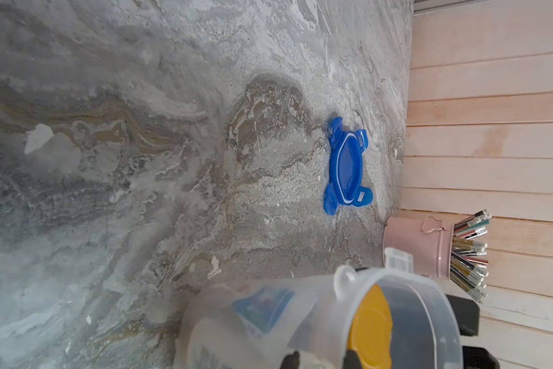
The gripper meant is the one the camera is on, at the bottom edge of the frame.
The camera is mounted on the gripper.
lateral offset of the blue lid from the gripper fingers, in millimetres? Use signs: + is left. Answer: -31
Report the distance the blue lid lies ahead of the fingertips along the gripper's heading. (in millimetres) Answer: 276
